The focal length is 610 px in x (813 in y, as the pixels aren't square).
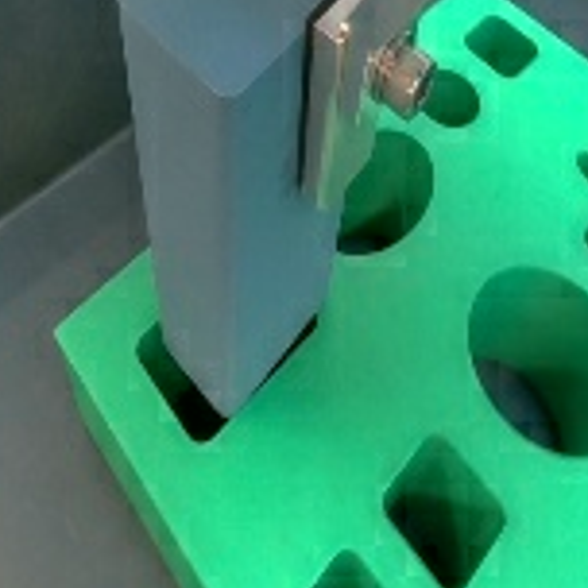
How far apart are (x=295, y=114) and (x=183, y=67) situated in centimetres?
2.5

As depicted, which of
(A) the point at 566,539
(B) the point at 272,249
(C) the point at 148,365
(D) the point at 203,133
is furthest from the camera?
(C) the point at 148,365

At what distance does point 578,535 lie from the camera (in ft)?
0.588

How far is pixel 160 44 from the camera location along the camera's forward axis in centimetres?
10.4

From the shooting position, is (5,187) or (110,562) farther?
(5,187)

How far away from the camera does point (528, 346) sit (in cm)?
24.4

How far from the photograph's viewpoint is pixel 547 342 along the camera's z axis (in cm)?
23.8

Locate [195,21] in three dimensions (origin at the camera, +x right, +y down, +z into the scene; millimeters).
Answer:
(-18, -37, 106)

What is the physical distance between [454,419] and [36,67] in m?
0.197

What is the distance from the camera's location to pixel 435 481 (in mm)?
202

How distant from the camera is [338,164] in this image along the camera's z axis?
0.125m

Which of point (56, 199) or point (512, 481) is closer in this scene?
point (512, 481)

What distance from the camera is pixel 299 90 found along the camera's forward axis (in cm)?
11.5

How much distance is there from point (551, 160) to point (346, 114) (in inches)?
6.05

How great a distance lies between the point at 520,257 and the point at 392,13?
12.8 centimetres

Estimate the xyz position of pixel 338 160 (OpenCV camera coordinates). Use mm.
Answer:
(9, -21, 125)

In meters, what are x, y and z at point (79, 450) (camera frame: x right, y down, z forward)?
(-0.080, 0.044, 0.223)

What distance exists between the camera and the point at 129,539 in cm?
21.2

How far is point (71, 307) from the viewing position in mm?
247

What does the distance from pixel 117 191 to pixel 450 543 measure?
0.178 metres

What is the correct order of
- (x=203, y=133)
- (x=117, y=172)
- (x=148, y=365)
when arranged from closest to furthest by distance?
(x=203, y=133) < (x=148, y=365) < (x=117, y=172)

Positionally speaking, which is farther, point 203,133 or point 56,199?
point 56,199

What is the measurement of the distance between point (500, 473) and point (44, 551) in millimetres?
150
